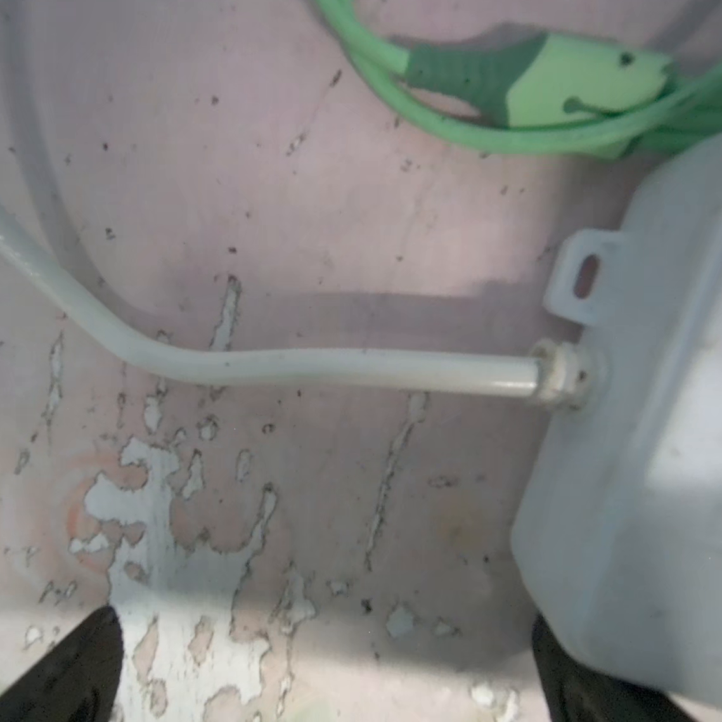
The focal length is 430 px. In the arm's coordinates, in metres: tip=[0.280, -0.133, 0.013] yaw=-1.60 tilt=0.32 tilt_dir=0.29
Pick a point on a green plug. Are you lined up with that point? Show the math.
Green plug: pixel (557, 78)
Spot straight below the gripper: (322, 602)
Gap right in the image ≈ 0.042 m
Gap up in the image ≈ 0.100 m
Image right, in the arm's axes = (cos(yaw), sin(yaw)) = (cos(-1.60), sin(-1.60)) = (-0.029, -1.000)
Image up, in the arm's axes = (-sin(yaw), cos(yaw)) = (1.000, -0.029)
Move = gap right · image right + gap up · image up = 0.042 · (-0.029, -1.000) + 0.100 · (1.000, -0.029) = (0.099, -0.045) m
Goal = tip + move = (0.280, -0.133) + (0.099, -0.045) = (0.379, -0.178) m
Distance to move = √(0.099² + (-0.045)²) = 0.109 m
Lined up (within 0.02 m)? 0.109 ≥ 0.02, so no
